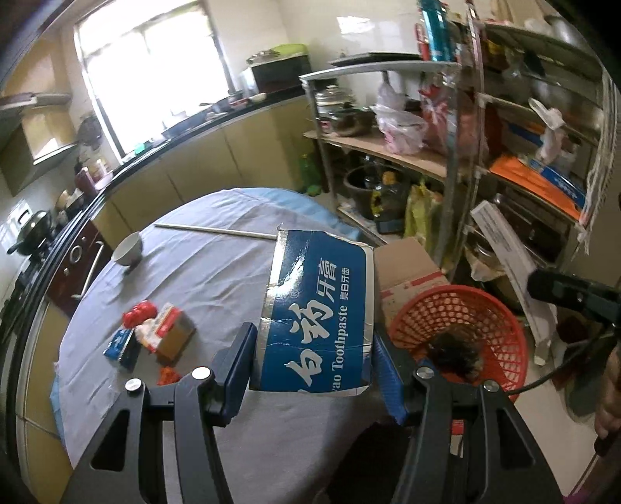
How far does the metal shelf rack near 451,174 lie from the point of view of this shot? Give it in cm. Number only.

48.0

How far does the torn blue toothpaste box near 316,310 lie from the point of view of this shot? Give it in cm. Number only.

11.0

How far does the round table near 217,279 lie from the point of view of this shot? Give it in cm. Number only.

41.2

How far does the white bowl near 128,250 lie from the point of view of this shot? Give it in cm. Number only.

49.4

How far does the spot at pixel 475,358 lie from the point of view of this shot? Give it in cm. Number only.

32.7

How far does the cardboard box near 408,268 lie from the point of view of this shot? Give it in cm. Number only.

55.5

